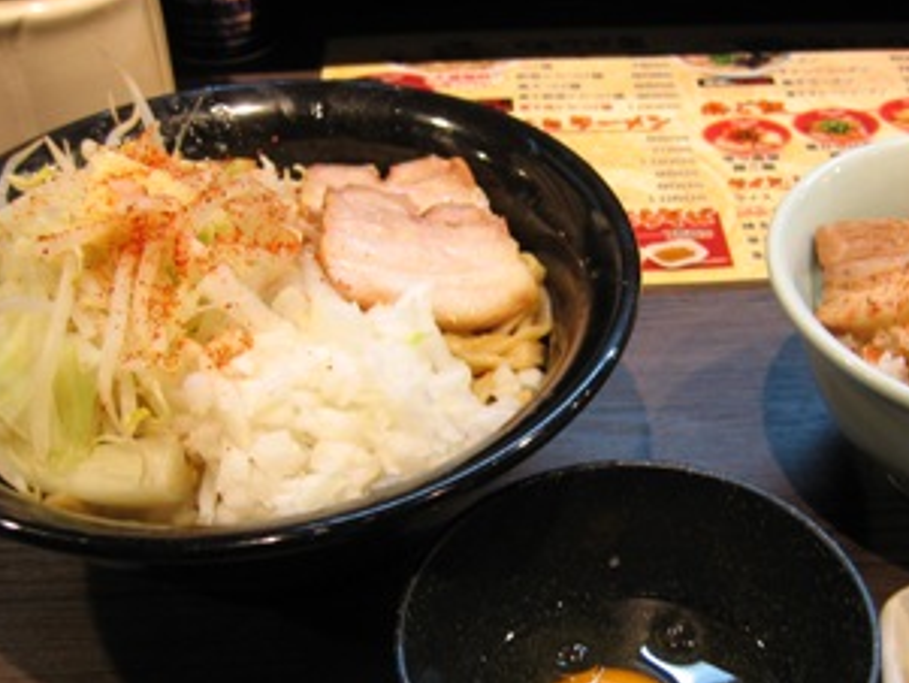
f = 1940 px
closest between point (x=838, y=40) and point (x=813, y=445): point (x=813, y=445)
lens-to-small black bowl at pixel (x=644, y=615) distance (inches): 20.4
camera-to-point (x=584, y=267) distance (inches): 21.7
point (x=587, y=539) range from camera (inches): 20.4
